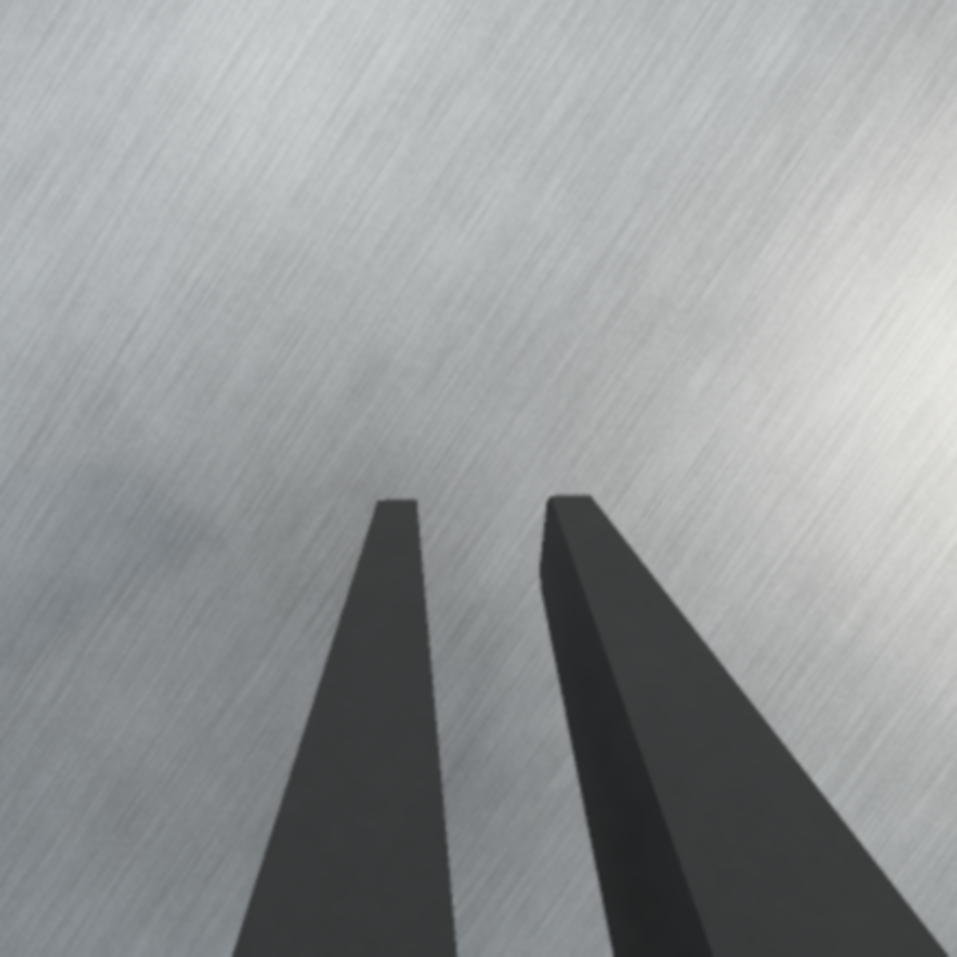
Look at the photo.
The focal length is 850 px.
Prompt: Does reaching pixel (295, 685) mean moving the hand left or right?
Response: left

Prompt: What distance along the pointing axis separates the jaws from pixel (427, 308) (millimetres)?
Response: about 36 millimetres

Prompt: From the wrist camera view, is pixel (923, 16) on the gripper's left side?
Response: no

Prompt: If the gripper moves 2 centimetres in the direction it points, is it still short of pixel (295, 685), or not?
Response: no

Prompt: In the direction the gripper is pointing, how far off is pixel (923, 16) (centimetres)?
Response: about 6 centimetres

